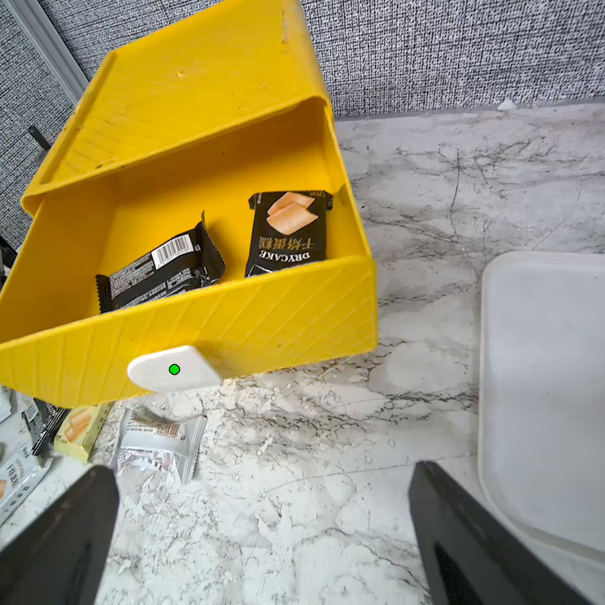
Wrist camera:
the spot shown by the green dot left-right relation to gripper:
Left.
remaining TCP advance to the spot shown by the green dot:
54 mm.
